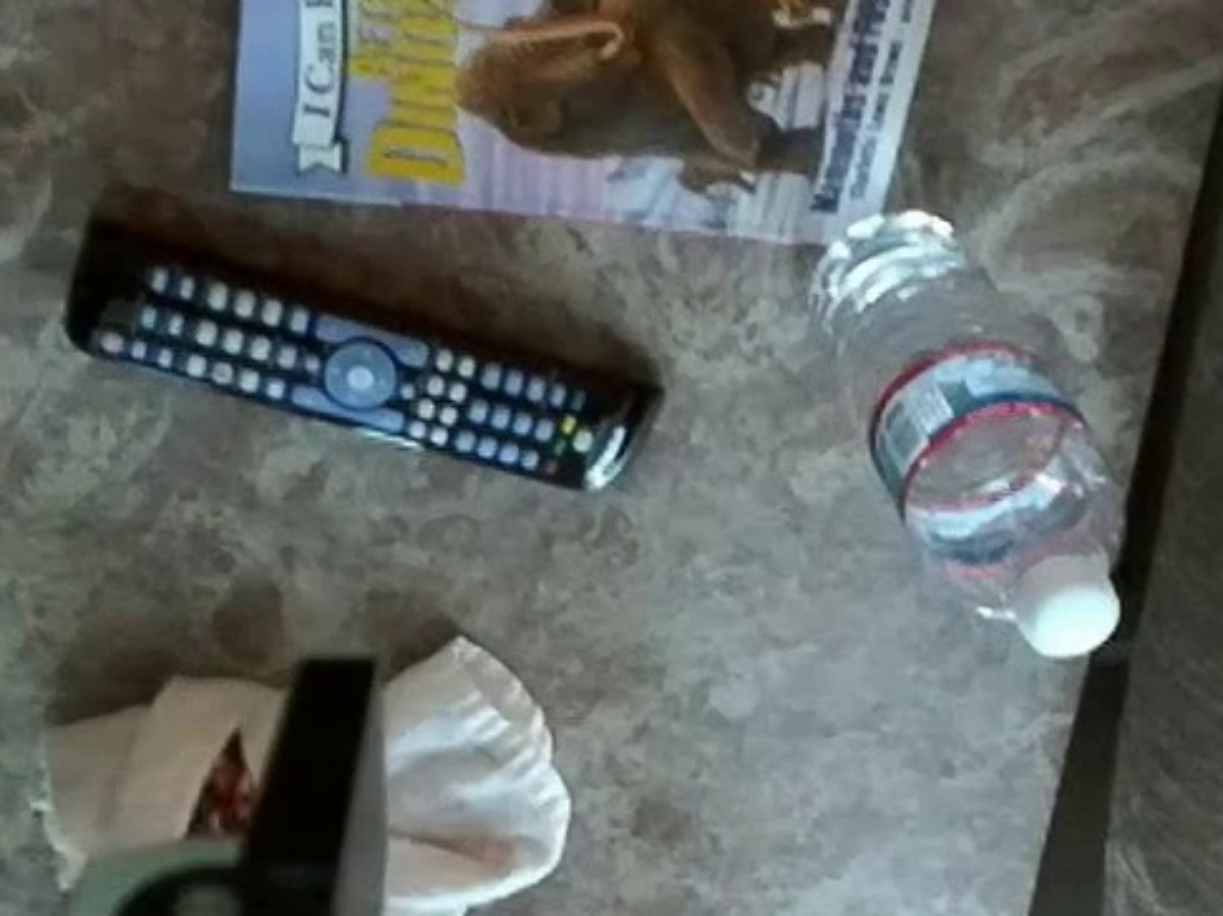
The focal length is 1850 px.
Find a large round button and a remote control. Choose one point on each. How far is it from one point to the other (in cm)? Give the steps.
Large round button: at (358, 373), depth ≈ 64.1 cm
Remote control: at (179, 310), depth ≈ 62.9 cm
Difference across the image ≈ 6.3 cm
Depth difference = 64.1 - 62.9 = 1.2 cm
Total distance = √(difference across the image² + depth difference²) = √(6.3² + 1.2²) = 6.4 cm
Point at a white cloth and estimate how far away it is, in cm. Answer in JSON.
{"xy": [459, 720], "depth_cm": 73.5}
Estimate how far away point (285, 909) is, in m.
0.116
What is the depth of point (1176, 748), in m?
0.675
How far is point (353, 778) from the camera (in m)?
0.134
